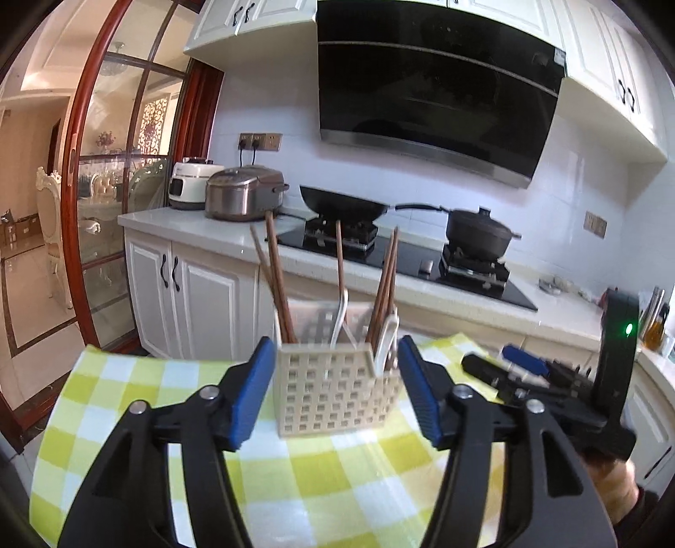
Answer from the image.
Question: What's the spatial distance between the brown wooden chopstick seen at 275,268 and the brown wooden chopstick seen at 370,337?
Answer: 13.9 centimetres.

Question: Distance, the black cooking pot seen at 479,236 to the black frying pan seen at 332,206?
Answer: 45.0 centimetres.

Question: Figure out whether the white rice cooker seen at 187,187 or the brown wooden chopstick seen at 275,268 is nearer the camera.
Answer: The brown wooden chopstick.

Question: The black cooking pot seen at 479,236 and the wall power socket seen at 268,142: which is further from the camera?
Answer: The wall power socket.

